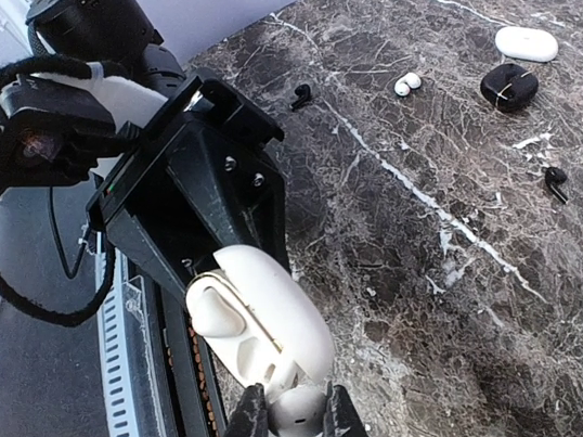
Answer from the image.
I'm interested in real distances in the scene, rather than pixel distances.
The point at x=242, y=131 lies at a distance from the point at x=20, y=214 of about 23.0in.
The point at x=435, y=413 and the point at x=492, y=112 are 9.9in apart.
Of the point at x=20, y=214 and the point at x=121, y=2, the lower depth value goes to the point at x=121, y=2.
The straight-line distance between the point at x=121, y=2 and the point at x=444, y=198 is 10.2in.
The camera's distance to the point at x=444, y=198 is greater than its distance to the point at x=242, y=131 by 3.8in.
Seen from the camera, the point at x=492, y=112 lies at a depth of 11.4in.
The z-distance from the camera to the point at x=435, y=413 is 8.0in.
